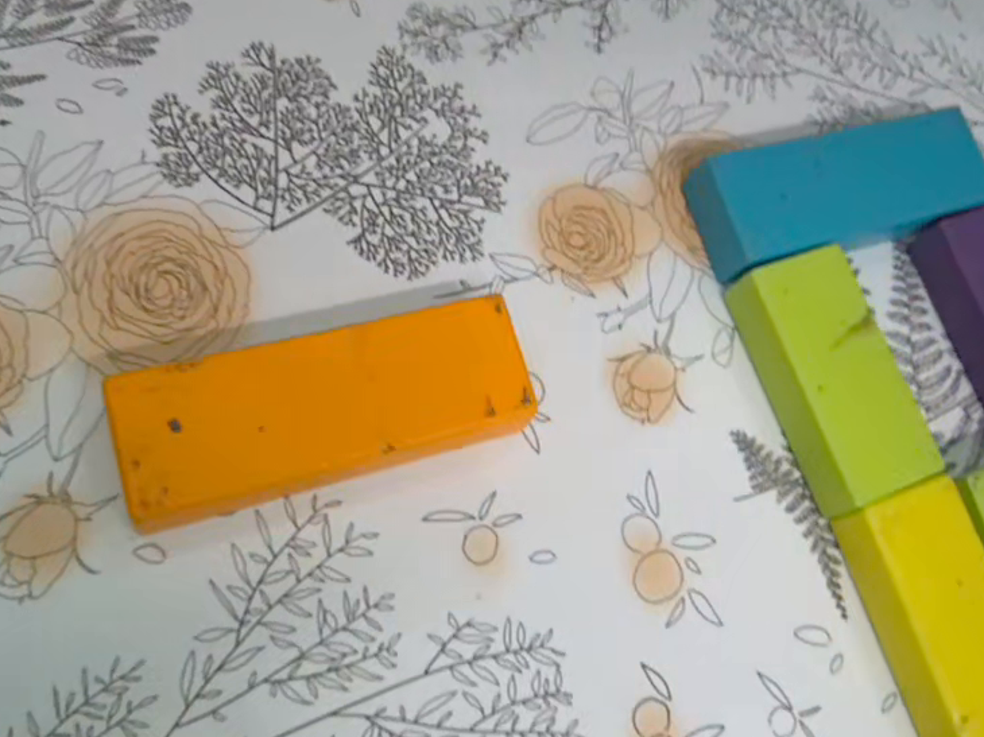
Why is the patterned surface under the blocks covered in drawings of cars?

The surface is actually covered in drawings of flowers and leafy plants, not cars.

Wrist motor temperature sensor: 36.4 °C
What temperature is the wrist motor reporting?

36.4 °C

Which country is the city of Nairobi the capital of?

Nairobi is the capital of Kenya.

What's the depth to the long lime block at (828, 376) in cm? Just the number.

22.3

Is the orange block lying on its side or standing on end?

Lying on its side

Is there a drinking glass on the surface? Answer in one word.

No

